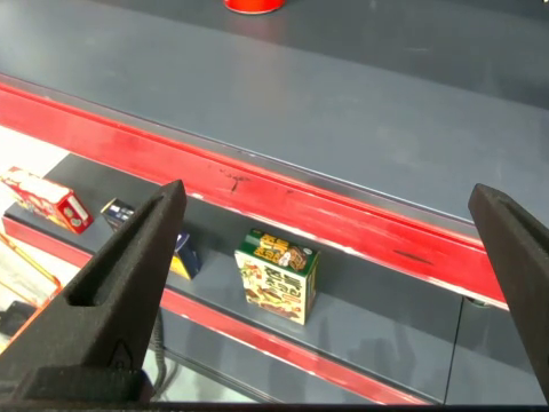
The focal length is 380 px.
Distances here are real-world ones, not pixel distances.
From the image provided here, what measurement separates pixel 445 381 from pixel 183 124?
504 mm

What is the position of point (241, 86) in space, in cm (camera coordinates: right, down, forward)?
(-2.8, -10.8, 34.4)

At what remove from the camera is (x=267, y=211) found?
0.301 meters

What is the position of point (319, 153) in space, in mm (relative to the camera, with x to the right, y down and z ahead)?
(37, -40, 291)

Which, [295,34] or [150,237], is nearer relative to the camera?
[150,237]

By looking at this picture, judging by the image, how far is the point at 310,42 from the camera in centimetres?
38.1

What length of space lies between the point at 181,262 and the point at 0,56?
36.9 centimetres

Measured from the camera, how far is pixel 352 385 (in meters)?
0.561

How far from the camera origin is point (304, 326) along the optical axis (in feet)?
1.965

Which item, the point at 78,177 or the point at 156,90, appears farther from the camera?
the point at 78,177

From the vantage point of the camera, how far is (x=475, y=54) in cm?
35.8

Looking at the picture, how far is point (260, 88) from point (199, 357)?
2.607 feet

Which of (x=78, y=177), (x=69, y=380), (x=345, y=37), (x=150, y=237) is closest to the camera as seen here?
(x=69, y=380)

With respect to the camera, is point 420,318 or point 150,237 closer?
point 150,237

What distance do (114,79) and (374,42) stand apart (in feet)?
0.834

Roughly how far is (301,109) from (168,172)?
0.405ft

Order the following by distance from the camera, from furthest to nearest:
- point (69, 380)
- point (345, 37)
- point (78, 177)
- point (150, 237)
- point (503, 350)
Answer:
point (78, 177) > point (503, 350) > point (345, 37) > point (150, 237) > point (69, 380)

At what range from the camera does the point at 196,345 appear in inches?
38.15

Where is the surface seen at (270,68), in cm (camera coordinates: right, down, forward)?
(-0.2, -13.1, 35.9)

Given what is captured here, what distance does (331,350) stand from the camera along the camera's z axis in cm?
57.3

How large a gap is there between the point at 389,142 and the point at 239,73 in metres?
0.156

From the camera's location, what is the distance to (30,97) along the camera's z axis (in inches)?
13.69

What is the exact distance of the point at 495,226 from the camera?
0.103 metres
